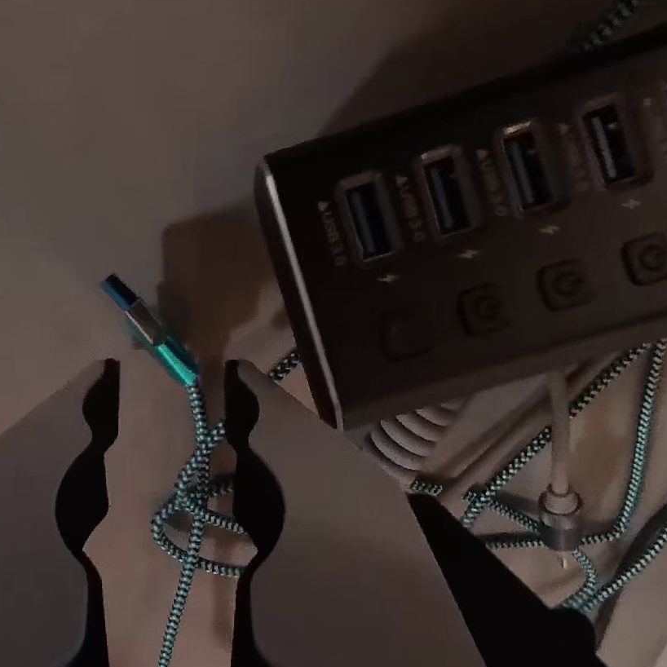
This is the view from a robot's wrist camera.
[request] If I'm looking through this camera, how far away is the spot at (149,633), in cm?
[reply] 19.3 cm
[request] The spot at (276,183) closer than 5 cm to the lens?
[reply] no
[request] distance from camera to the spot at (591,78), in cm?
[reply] 12.7 cm
